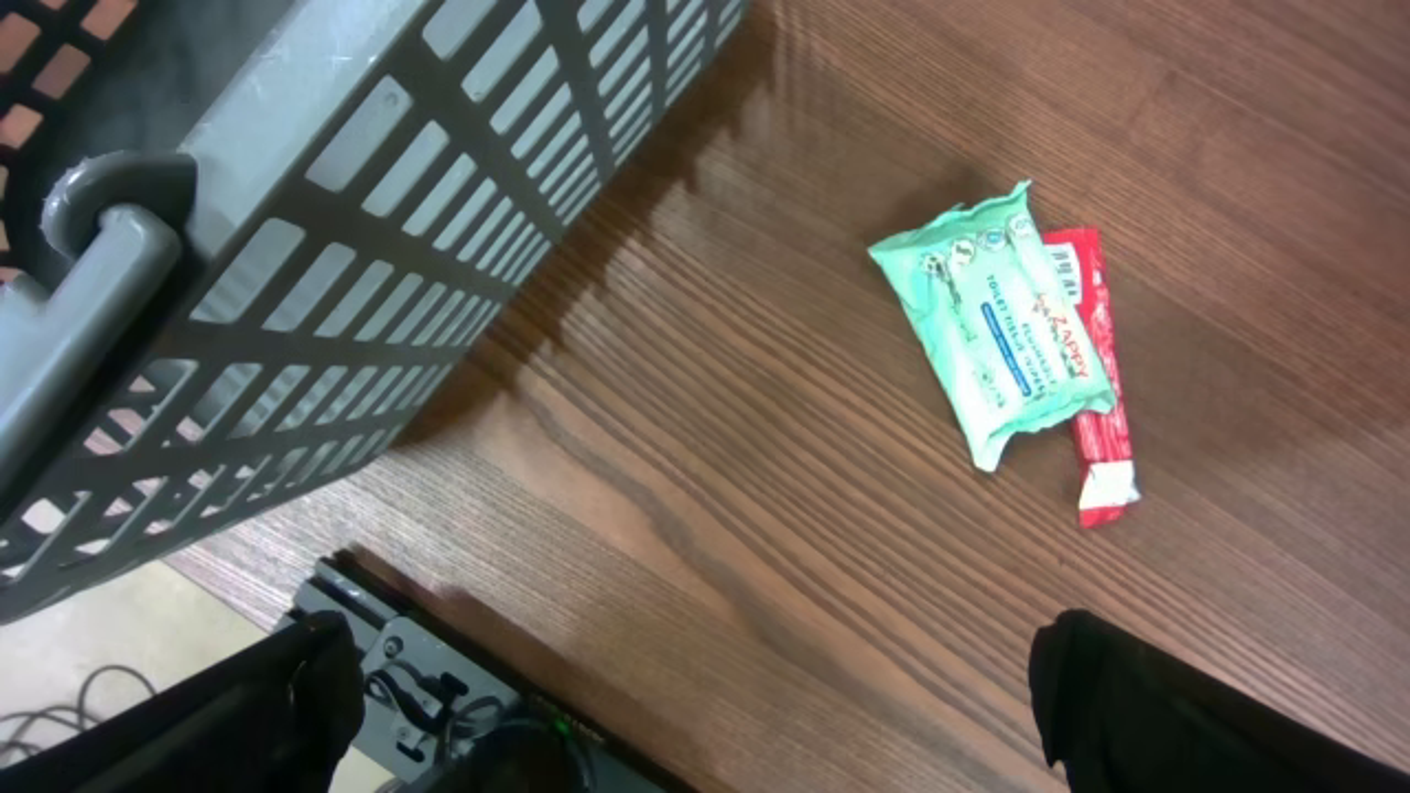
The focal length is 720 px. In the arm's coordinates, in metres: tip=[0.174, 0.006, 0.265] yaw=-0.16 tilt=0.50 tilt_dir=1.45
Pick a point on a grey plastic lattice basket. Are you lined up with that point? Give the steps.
Grey plastic lattice basket: pixel (232, 344)
Spot straight below the gripper: (713, 484)
Error right in the image ≈ -0.105 m
Error up in the image ≈ 0.047 m
Image right, in the arm's axes = (cos(yaw), sin(yaw)) = (cos(-0.16), sin(-0.16)) = (0.987, -0.159)
Image up, in the arm's axes = (-sin(yaw), cos(yaw)) = (0.159, 0.987)
Move = error right × image right + error up × image up = -0.105 × (0.987, -0.159) + 0.047 × (0.159, 0.987) = (-0.096, 0.063) m
Goal = tip + move = (0.174, 0.006) + (-0.096, 0.063) = (0.078, 0.069) m
Length of the move = √((-0.096)² + 0.063²) = 0.115 m
Lined up (within 0.02 m)? 0.115 ≥ 0.02, so no
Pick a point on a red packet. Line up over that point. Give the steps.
Red packet: pixel (1074, 245)
Spot straight below the gripper: (713, 484)
Error right in the image ≈ 0.185 m
Error up in the image ≈ 0.127 m
Image right, in the arm's axes = (cos(yaw), sin(yaw)) = (cos(-0.16), sin(-0.16)) = (0.987, -0.159)
Image up, in the arm's axes = (-sin(yaw), cos(yaw)) = (0.159, 0.987)
Move = error right × image right + error up × image up = 0.185 × (0.987, -0.159) + 0.127 × (0.159, 0.987) = (0.203, 0.096) m
Goal = tip + move = (0.174, 0.006) + (0.203, 0.096) = (0.377, 0.102) m
Length of the move = √(0.203² + 0.096²) = 0.225 m
Lined up to begin with (within 0.02 m)? 0.225 ≥ 0.02, so no
